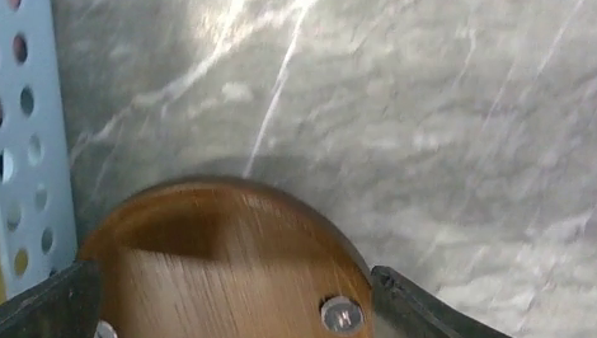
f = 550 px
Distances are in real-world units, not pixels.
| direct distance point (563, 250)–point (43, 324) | 15 centimetres. |
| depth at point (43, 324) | 11 centimetres. |
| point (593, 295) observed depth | 17 centimetres. |
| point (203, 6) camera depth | 16 centimetres. |
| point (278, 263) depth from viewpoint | 15 centimetres. |
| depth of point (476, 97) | 16 centimetres. |
